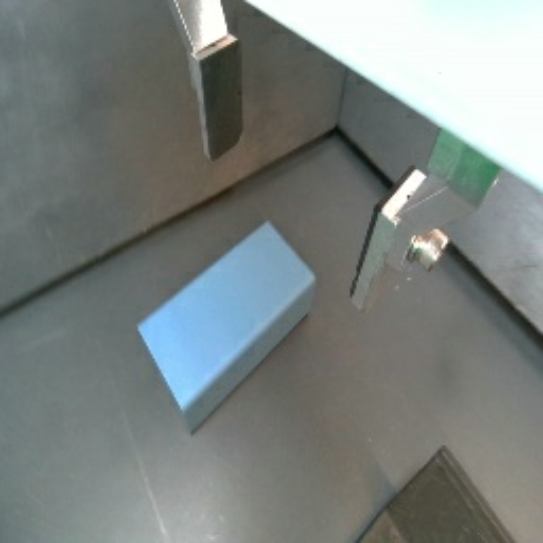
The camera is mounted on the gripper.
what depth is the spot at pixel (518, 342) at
~23.2 centimeters.
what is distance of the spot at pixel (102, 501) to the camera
~17.7 centimeters.
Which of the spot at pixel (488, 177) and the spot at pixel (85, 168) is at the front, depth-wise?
The spot at pixel (488, 177).
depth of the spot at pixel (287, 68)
~29.3 centimeters.
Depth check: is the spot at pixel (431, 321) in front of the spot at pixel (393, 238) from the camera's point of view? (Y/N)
N.
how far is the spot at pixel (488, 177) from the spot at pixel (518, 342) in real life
~19.7 centimeters.
